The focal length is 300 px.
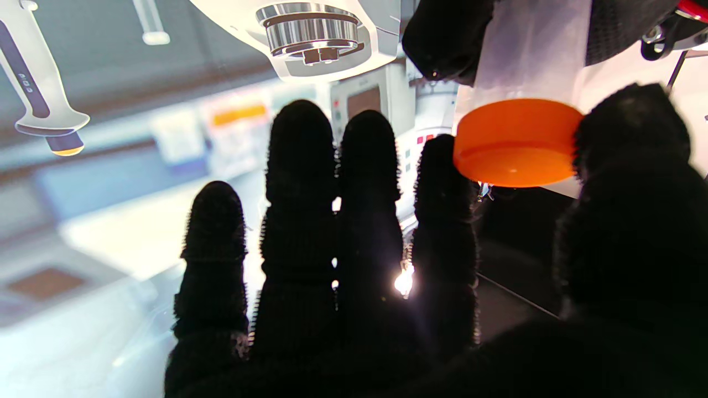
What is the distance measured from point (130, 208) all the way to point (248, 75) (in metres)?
0.332

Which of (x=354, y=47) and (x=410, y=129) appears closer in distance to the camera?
(x=354, y=47)

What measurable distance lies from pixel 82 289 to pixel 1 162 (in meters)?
0.233

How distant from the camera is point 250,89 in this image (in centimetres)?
62.1

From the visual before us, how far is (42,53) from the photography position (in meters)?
0.400

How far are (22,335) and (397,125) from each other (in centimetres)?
107.3

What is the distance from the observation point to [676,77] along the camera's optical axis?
2.415 meters

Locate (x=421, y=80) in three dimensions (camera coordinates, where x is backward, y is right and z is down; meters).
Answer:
(-1.148, 0.263, -0.453)

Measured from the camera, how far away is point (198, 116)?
1.853 ft

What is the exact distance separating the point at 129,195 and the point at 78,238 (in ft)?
0.323

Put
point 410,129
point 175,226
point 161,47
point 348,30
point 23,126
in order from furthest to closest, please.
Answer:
point 410,129
point 348,30
point 175,226
point 161,47
point 23,126

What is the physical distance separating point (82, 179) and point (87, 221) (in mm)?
70

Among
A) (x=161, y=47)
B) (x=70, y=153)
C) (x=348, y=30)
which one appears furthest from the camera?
(x=348, y=30)

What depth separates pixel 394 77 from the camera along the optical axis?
3.330 feet

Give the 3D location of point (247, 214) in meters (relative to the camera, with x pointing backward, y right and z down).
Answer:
(-0.701, -0.242, 0.033)

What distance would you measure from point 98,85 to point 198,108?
147mm

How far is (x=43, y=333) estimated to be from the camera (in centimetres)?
48.9

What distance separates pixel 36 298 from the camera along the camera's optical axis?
1.543 ft

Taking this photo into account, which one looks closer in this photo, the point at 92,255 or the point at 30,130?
the point at 30,130

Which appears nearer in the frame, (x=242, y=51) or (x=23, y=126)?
(x=23, y=126)

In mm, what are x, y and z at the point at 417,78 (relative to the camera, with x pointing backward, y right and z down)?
(-1131, 246, -454)

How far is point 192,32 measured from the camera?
51.9 centimetres

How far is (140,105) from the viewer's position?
1.626 feet
